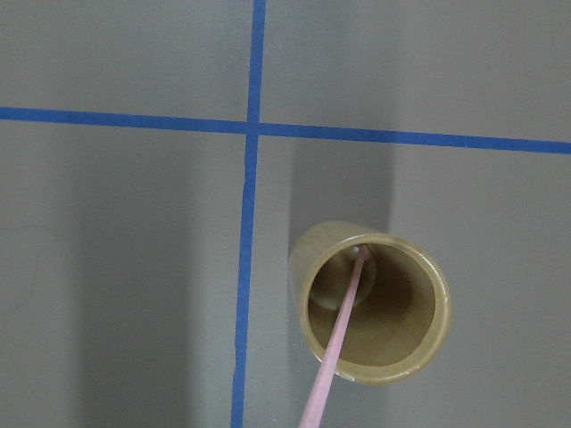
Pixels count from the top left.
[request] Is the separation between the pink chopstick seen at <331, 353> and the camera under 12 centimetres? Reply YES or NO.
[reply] NO
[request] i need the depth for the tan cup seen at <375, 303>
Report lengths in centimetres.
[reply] around 31.8 centimetres
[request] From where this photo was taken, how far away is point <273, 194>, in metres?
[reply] around 0.340 metres
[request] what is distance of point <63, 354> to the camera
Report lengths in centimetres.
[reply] around 33.5 centimetres
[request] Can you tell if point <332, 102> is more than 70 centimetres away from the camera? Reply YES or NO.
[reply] NO
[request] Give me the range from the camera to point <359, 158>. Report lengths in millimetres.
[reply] around 343 millimetres
